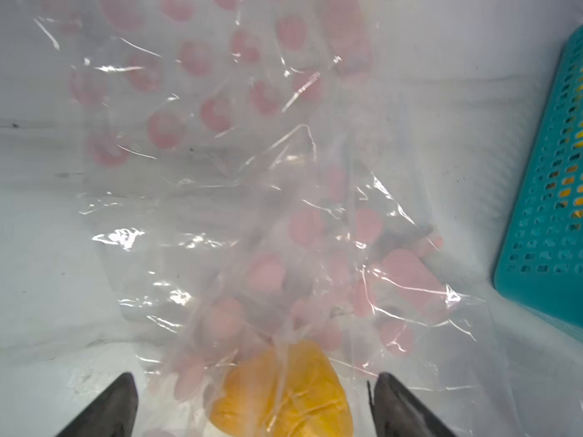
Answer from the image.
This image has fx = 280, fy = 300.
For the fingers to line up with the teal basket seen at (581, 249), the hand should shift 23 cm right.
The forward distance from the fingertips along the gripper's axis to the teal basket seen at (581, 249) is 11 cm.
